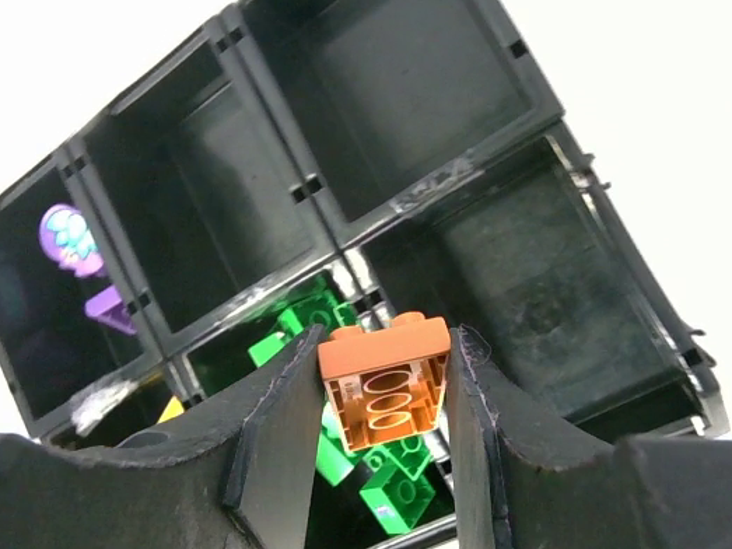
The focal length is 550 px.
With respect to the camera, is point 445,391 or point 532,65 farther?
point 532,65

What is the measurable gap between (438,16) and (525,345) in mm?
199

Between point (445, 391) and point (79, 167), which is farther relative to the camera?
point (79, 167)

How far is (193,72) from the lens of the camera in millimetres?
348

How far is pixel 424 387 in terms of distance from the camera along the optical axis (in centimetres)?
14.7

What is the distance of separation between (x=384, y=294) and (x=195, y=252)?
0.152 meters

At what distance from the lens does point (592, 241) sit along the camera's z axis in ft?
0.978

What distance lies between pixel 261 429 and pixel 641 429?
9.85 inches

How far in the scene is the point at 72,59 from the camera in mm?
415

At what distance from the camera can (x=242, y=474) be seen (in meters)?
0.075

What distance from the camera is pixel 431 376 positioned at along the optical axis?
0.473 ft

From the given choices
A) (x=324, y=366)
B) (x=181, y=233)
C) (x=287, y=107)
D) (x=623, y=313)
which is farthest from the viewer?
(x=181, y=233)

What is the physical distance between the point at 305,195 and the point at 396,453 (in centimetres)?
15.3

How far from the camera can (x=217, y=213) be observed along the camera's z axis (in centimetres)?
38.1

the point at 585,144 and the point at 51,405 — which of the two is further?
the point at 51,405

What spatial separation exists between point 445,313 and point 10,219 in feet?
1.021

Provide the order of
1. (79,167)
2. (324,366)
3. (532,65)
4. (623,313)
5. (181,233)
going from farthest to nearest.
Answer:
(181,233), (79,167), (623,313), (532,65), (324,366)

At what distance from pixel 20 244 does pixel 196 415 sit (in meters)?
0.379

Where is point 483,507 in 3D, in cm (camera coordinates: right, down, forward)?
(1.6, 3.1, 7.2)

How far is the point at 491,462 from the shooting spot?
6.7 centimetres

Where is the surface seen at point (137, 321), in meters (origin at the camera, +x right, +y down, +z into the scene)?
(-0.125, 0.026, 0.311)

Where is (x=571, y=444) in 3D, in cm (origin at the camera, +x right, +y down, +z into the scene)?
(2.8, 2.3, 7.2)

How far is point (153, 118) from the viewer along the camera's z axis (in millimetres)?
371
